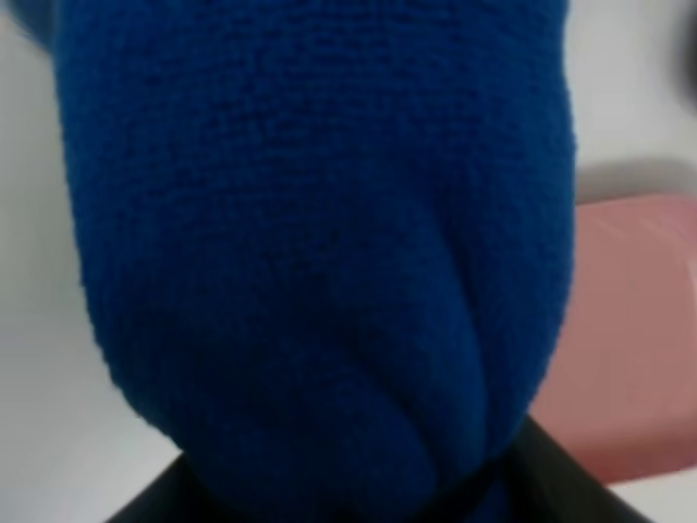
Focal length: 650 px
Distance of the pink plate @ (626, 349) from the lens?
approx. 303mm
Using depth, how far is the point at (76, 368) from the pink plate @ (626, 349)?
approx. 246mm
If I'm looking through this camera, how far away is the point at (691, 302)?
approx. 298mm
How far from the camera would you say the point at (29, 415) is?
approx. 293mm
Camera distance of the point at (684, 365)?
approx. 306mm
What's the 3D distance the point at (609, 241) to the point at (684, 365)?
approx. 72mm
Estimate the distance between the camera and the point at (619, 32).
approx. 277mm
